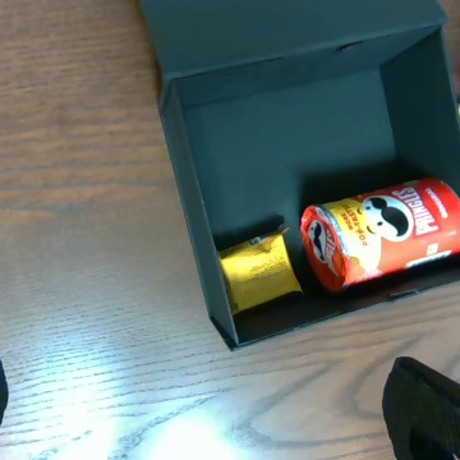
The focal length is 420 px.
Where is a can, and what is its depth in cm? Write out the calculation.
Pixel: (381, 231)
Opposite edges: (372, 191), (398, 272)
Span in pixels = sqrt((398 - 372)^2 + (272 - 191)^2) = 85 px
True span ≈ 6.2 cm
Distance from the camera = focal length * true span / span in pixels = 420 * 6.2 / 85 = 30.6 cm
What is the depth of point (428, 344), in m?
0.381
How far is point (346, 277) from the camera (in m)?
0.296
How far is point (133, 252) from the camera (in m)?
0.343
